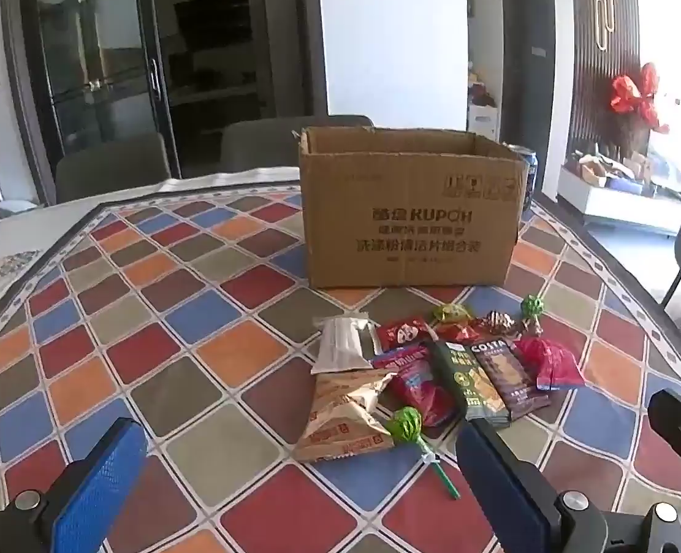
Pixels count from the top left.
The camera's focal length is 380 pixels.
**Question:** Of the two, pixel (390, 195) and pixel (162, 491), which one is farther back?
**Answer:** pixel (390, 195)

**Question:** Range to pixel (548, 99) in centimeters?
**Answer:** 257.5

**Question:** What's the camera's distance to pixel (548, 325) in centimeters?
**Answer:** 35.3

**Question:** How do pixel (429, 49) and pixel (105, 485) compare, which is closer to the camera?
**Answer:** pixel (105, 485)

